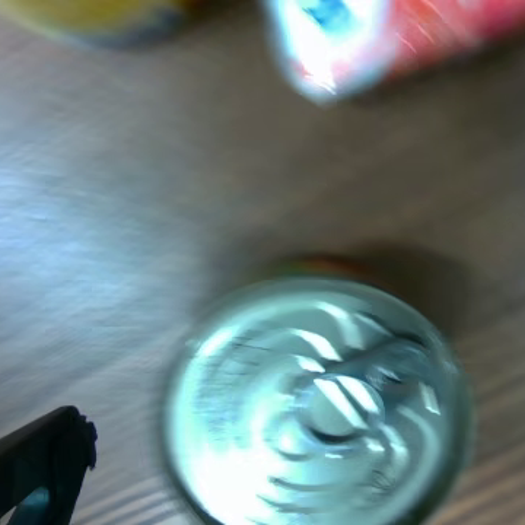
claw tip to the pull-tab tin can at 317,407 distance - 2 cm
